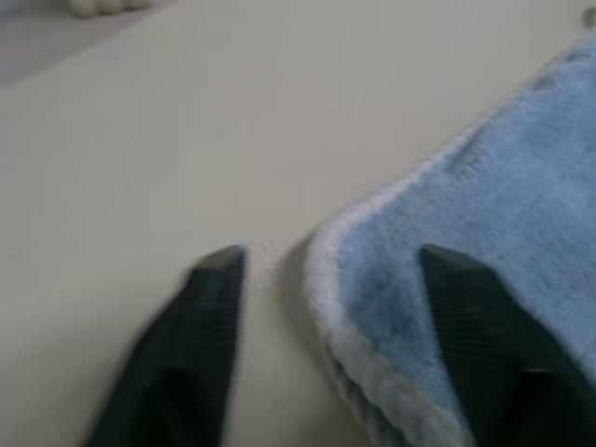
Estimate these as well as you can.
checking depth order, the spot at pixel (x=454, y=210) or the spot at pixel (x=566, y=63) nearer the camera? The spot at pixel (x=454, y=210)
More than 200 millimetres between the camera and the spot at pixel (x=380, y=291)? Nope
What's the distance from my viewpoint to the spot at pixel (x=270, y=340)? 111 millimetres
